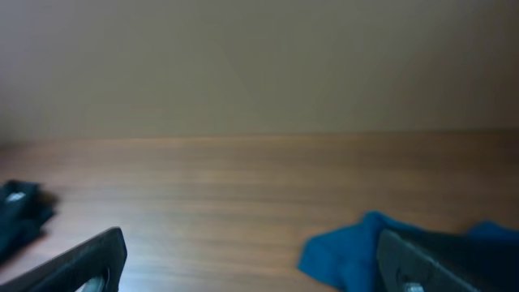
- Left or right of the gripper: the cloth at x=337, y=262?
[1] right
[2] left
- 1
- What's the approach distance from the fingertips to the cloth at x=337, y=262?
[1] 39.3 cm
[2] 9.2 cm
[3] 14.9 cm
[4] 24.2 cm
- 4
